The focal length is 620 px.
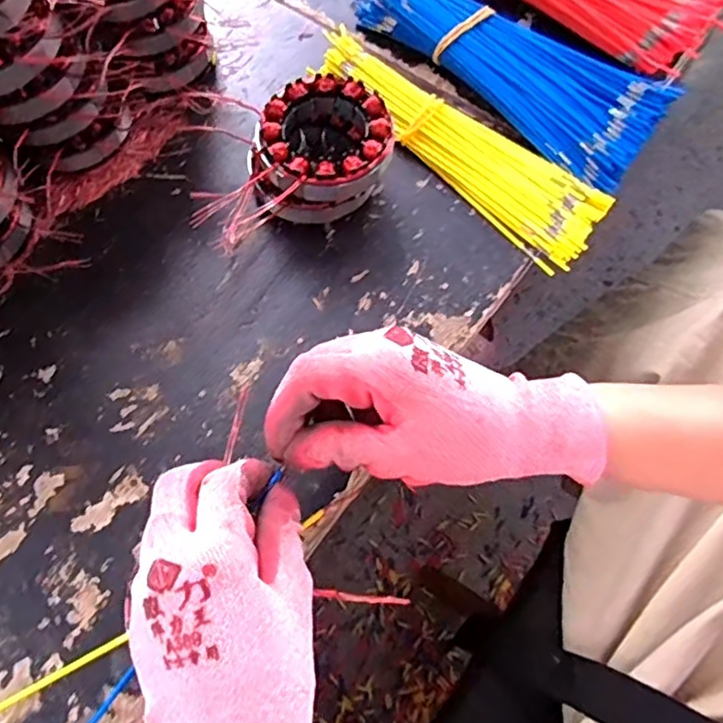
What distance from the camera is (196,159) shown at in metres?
0.45

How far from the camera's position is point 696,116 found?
3.918 feet

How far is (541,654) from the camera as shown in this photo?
484 mm

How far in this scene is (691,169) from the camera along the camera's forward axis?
3.781 ft

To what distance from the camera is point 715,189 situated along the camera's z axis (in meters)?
1.14

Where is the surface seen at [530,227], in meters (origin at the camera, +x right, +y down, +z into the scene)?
(0.110, -0.093, 0.429)

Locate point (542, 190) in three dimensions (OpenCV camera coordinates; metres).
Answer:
(0.120, -0.120, 0.435)

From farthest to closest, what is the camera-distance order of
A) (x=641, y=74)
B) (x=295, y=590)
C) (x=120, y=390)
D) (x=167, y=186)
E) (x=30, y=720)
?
(x=641, y=74)
(x=167, y=186)
(x=120, y=390)
(x=30, y=720)
(x=295, y=590)

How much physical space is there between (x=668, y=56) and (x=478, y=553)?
654mm

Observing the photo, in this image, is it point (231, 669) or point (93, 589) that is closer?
point (231, 669)

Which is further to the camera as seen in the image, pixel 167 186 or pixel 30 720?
pixel 167 186

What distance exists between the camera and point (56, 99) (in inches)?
14.32

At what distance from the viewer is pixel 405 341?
29.6cm

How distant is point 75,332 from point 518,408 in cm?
27.9

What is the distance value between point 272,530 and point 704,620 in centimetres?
28.7

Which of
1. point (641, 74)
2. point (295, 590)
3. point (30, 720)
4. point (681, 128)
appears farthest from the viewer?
point (681, 128)

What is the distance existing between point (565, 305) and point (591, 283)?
2.46 inches

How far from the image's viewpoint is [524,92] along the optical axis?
0.45 m

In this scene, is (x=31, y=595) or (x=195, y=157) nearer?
(x=31, y=595)

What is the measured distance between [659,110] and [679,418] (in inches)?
10.01

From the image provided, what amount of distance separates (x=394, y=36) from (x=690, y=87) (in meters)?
0.99

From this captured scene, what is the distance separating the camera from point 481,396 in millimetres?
292

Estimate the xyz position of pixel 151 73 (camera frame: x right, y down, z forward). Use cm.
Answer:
(-16.0, -22.0, 43.3)
